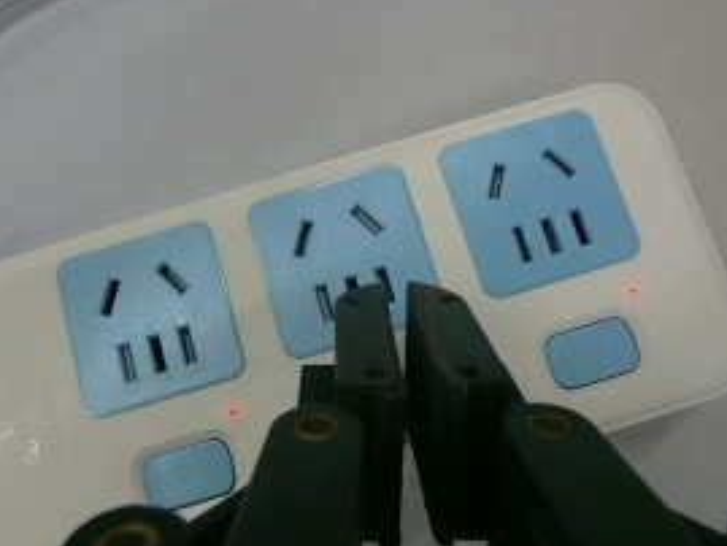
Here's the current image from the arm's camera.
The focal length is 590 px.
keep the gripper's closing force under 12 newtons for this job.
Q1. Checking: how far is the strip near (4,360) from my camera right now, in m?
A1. 0.118 m

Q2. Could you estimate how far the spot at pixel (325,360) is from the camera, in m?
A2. 0.117 m

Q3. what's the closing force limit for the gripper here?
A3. 12 newtons

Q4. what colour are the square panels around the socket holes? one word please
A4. blue

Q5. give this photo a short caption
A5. gripper reaching over a power strip

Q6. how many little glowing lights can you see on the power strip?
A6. there are two glowing lights in view.

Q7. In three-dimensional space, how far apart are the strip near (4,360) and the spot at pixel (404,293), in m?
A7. 0.083 m

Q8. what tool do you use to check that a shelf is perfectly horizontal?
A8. a spirit level

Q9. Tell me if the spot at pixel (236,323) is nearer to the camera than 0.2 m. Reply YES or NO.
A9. YES

